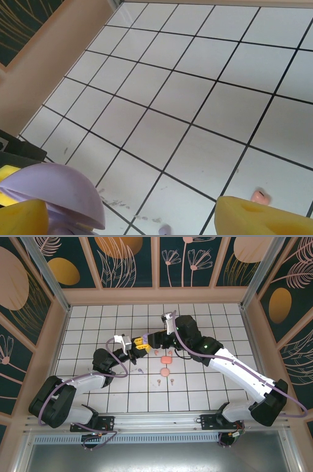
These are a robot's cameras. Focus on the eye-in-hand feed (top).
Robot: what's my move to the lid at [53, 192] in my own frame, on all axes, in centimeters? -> 2.8 centimeters left / 1.0 centimeters up / 0.1 centimeters back
